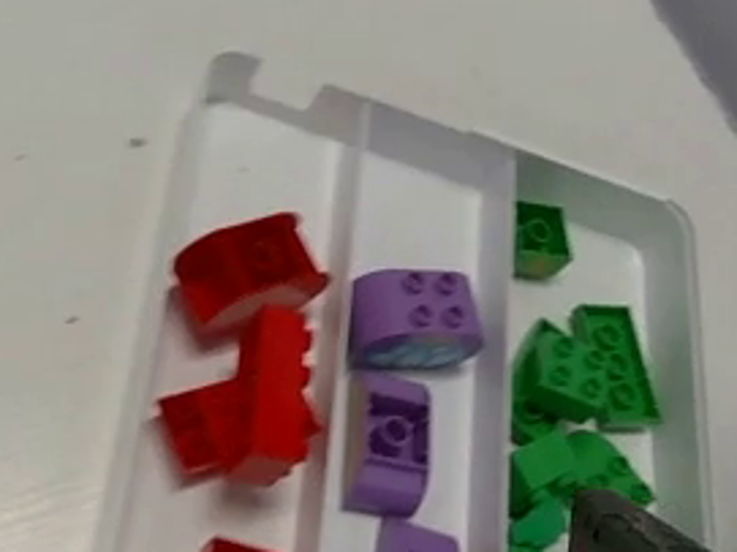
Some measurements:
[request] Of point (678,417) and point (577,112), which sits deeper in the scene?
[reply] point (577,112)
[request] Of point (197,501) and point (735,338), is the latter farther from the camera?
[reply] Yes
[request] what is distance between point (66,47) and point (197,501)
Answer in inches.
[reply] 9.0
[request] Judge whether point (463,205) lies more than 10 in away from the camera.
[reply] Yes
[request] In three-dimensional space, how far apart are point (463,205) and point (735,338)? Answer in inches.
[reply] 7.0
